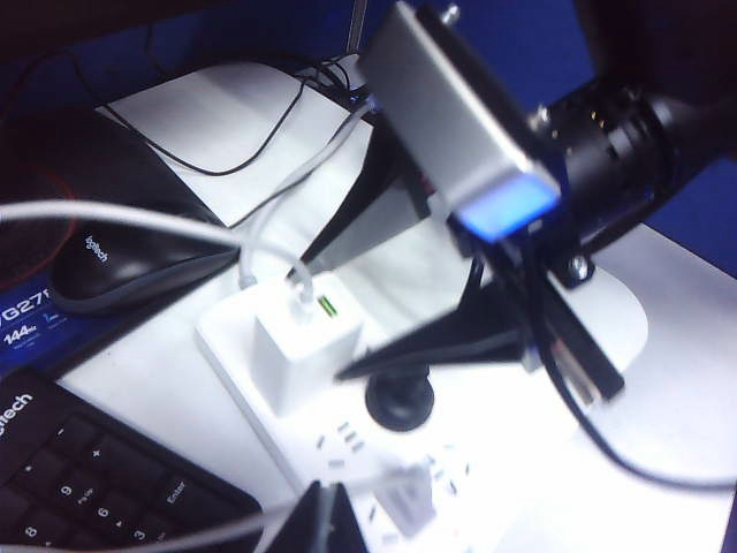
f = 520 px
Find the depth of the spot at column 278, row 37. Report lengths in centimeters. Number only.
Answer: 58.0
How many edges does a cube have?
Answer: A cube has 12 edges.
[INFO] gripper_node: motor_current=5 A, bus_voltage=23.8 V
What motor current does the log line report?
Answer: The log line reports a motor current of 5 A.
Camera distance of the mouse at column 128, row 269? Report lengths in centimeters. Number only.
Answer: 29.8
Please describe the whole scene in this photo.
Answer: A white desk holds computer accessories on the left and a white power strip near the middle, with plugs and cables attached. Dark robot parts with pointed black ends reach over the desk, and one metallic piece has a glowing blue end. The background is mostly dark blue.
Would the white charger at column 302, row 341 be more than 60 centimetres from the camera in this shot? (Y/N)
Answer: N
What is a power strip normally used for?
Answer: It is used to power several electrical devices from one wall outlet.
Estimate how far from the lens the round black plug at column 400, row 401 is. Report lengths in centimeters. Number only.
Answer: 28.0
